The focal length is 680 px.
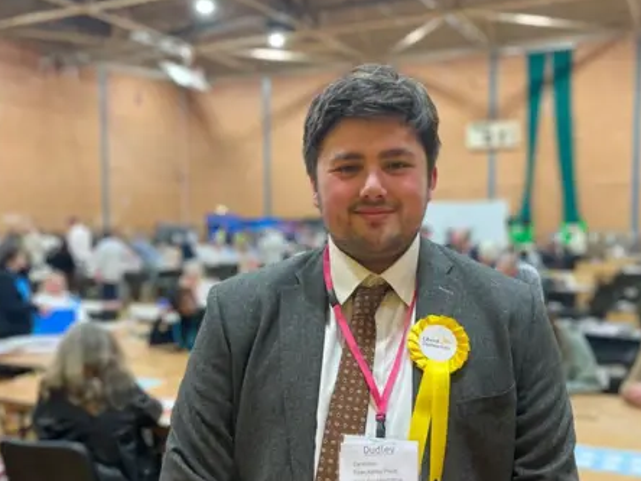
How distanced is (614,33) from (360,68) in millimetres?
13809

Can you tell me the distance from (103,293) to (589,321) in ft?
19.4

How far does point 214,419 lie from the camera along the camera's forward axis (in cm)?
107

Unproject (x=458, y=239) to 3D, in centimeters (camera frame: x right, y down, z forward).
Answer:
(207, -2, 1021)

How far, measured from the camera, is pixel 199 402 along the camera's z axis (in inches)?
42.5

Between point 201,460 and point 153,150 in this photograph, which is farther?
point 153,150

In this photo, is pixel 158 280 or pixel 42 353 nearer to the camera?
pixel 42 353

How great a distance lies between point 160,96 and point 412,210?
53.3 ft

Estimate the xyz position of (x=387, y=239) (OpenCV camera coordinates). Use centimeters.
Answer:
(10, 0, 103)

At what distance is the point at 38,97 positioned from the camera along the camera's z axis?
13720 mm

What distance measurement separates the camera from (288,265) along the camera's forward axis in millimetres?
1168

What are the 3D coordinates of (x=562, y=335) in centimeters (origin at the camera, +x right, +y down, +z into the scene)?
(127, 50, 351)

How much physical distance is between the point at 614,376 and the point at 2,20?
40.3 ft

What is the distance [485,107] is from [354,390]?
14.1 m

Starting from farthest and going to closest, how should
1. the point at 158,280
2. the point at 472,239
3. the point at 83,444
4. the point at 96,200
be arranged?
1. the point at 96,200
2. the point at 472,239
3. the point at 158,280
4. the point at 83,444

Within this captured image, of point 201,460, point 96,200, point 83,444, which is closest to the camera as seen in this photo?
point 201,460

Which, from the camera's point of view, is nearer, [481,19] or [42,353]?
[42,353]

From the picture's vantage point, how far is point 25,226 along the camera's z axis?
12.8 meters

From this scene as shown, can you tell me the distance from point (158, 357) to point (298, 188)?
38.3ft

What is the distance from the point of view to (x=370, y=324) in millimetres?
1101

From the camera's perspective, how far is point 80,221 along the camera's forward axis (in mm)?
14309

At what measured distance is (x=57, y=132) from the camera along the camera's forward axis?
1408 cm

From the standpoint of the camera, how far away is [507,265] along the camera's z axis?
231 inches
